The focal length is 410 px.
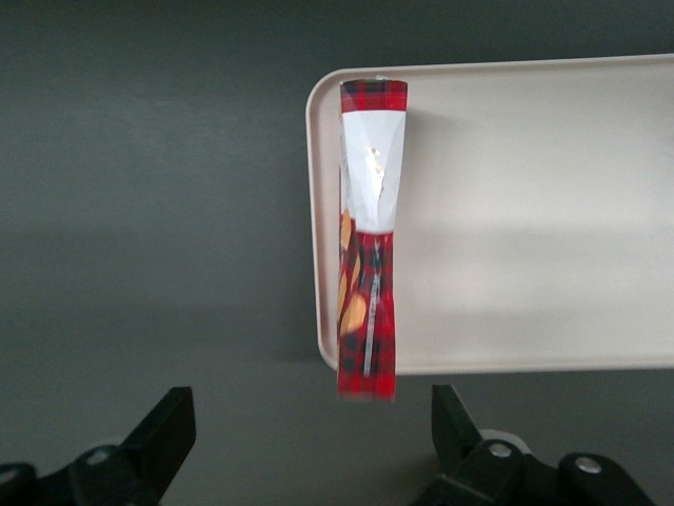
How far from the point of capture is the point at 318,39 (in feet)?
1.057

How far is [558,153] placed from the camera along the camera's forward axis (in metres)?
0.333

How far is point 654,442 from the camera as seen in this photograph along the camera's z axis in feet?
1.270

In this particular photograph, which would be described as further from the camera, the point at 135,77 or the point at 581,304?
the point at 581,304

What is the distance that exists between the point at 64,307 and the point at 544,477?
417 millimetres

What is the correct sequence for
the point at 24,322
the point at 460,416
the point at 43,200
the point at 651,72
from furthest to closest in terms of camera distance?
the point at 24,322, the point at 43,200, the point at 651,72, the point at 460,416

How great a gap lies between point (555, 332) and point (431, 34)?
0.906 feet

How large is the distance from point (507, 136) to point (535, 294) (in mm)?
139

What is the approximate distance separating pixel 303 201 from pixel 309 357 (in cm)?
14.5

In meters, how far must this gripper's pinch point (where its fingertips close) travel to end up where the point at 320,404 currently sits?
0.245

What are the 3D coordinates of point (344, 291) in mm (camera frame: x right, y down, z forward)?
(3, 23, 283)

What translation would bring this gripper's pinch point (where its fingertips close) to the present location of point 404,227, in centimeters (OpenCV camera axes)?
(6.8, -7.9, 18.7)

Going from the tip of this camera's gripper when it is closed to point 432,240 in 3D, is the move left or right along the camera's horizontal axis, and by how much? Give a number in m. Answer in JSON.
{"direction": "right", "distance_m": 0.092}

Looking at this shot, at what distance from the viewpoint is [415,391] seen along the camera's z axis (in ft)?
1.264

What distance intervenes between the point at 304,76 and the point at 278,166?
75 mm

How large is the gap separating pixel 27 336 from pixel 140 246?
14.9cm

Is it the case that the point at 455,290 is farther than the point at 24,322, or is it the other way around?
the point at 24,322

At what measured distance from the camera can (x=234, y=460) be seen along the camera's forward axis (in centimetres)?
41.0

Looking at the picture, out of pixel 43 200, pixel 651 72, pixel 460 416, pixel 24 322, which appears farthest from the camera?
pixel 24 322

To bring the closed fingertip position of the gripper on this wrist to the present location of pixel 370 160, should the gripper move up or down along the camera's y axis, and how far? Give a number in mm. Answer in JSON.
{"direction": "up", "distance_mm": 109}

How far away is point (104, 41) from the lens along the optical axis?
32.8cm

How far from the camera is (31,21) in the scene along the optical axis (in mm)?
327

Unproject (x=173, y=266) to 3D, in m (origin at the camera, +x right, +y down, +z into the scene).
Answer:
(-0.150, 0.007, 0.367)

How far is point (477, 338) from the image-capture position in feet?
1.215

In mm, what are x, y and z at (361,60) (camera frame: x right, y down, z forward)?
(17, -158, 324)

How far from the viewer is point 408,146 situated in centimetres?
33.6

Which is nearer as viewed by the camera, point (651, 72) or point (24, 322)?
point (651, 72)
